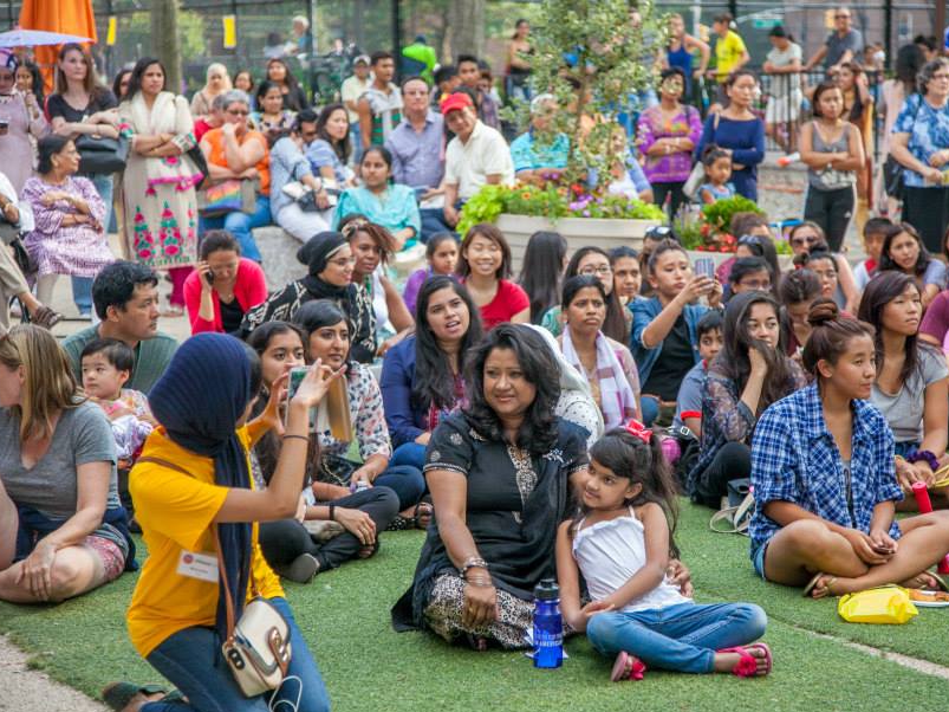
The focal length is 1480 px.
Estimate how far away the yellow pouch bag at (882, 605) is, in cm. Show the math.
Endpoints: (837, 610), (918, 610)
Real size ~ 30.9 cm
Size in the image = 918 - 837 = 81 px
Distance = focal length * real size / size in the image = 1480 * 30.9 / 81 = 564.6 cm
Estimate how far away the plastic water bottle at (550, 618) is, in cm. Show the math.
Endpoints: (548, 579), (548, 669)
Real size ~ 30.8 cm
Size in the image = 669 - 579 = 90 px
Distance = focal length * real size / size in the image = 1480 * 30.8 / 90 = 506.5 cm
